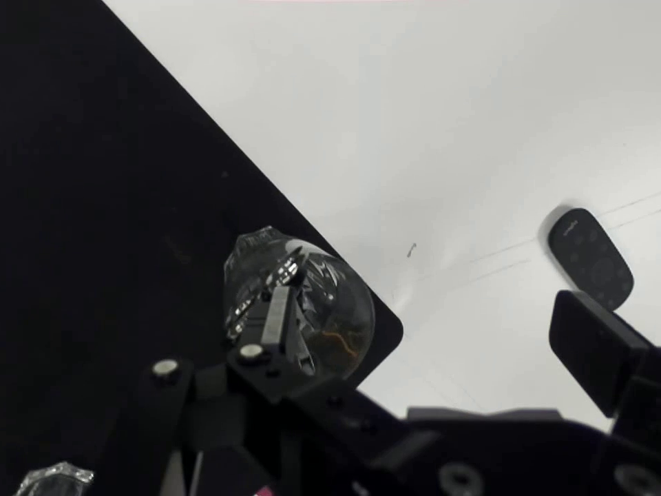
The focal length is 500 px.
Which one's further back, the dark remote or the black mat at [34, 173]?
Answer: The dark remote.
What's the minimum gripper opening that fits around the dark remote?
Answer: 5.8 cm.
